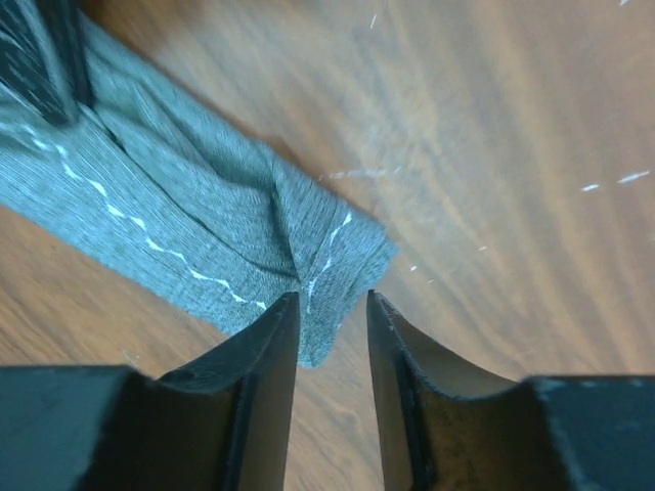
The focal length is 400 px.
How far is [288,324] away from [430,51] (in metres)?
0.141

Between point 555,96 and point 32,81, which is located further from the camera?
point 555,96

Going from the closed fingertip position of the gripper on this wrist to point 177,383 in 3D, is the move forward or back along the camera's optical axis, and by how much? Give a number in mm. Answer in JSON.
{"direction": "back", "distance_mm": 80}

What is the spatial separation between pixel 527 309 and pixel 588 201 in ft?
0.215

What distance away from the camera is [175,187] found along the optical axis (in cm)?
16.6

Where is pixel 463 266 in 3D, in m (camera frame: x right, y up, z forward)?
(0.068, -0.008, 0.214)

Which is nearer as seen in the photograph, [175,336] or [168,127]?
[168,127]

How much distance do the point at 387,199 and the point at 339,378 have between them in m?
0.107

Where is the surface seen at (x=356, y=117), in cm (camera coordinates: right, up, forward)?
(1.0, 6.3, 18.9)

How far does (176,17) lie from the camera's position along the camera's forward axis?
173mm

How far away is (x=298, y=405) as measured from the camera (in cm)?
23.8

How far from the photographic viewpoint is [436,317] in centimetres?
22.3

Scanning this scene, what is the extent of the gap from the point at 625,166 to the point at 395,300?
13.5cm

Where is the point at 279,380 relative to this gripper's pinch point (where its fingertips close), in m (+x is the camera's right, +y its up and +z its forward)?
(-0.013, -0.015, -0.048)

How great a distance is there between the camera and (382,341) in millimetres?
111

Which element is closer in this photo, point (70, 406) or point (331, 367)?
point (70, 406)

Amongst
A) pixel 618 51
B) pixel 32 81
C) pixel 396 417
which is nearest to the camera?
pixel 396 417

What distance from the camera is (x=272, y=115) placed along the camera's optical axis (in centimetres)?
18.7

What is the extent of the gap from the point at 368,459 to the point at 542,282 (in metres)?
0.151

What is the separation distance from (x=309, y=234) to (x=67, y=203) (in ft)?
0.344

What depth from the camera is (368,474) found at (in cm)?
25.7

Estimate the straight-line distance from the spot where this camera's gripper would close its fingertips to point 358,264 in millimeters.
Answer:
46

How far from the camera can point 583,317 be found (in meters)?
0.227

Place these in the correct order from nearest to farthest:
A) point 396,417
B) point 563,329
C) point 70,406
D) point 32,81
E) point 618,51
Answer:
point 70,406
point 396,417
point 32,81
point 618,51
point 563,329

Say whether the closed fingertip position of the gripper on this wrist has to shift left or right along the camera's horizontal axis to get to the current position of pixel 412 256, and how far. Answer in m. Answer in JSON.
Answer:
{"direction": "right", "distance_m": 0.042}

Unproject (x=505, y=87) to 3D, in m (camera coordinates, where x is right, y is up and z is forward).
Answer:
(0.079, 0.077, 0.187)

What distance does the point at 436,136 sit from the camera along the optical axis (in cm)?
19.3
